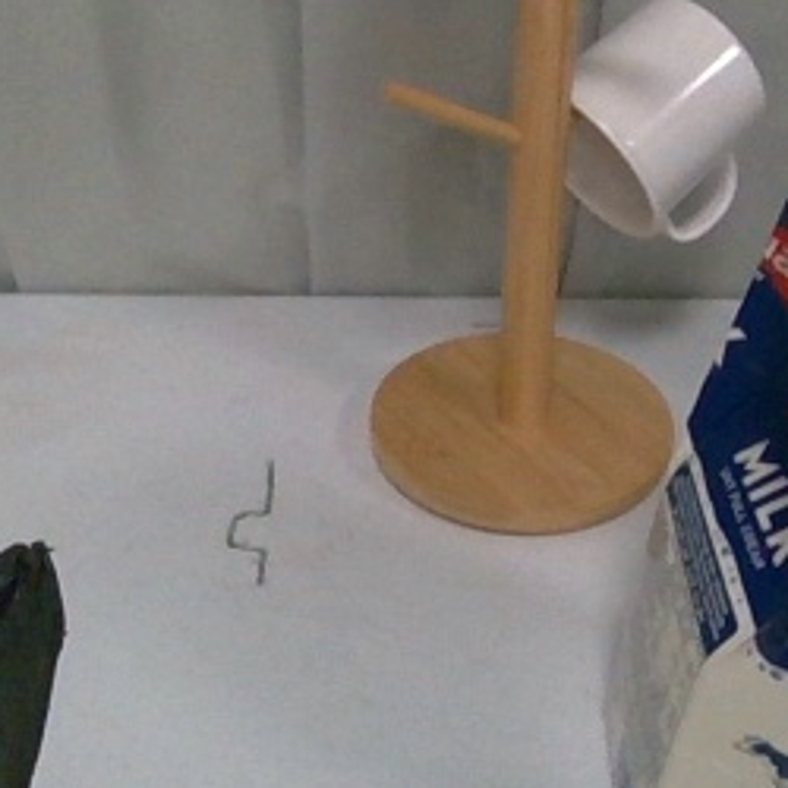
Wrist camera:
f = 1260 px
Q1. To help someone find the white cup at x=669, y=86, should I tell them to look right of the wooden mug tree in the image?
A1. Yes

Q2. If this photo were rotated 180 degrees, which side of the white cup would the wooden mug tree be on: left or right?
A2. Right

Q3. If this photo were rotated 180 degrees, which would then sit nearer the bottom edge, the white cup or the wooden mug tree?
A3. The white cup

Q4. Taking image rows numbered from the bottom, is the row of the wooden mug tree minus the row of the white cup positive or negative?
A4. Negative

